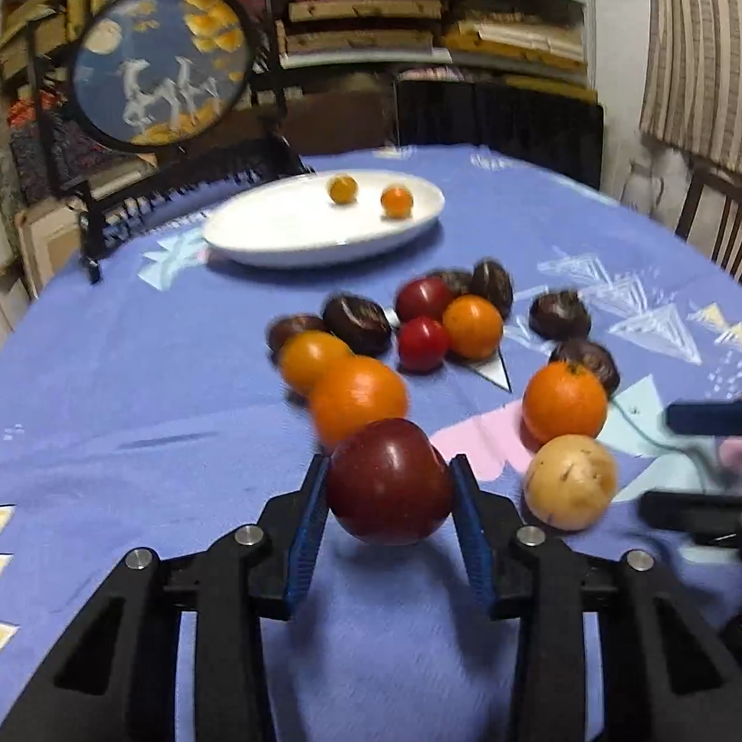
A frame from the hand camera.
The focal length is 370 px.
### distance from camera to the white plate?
~0.404 m.

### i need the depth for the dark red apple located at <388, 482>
~0.100 m.

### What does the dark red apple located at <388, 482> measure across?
~0.037 m.

